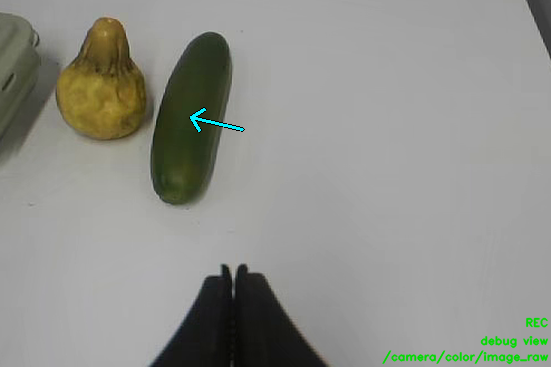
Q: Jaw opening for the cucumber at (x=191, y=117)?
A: Roughly 2.0 inches
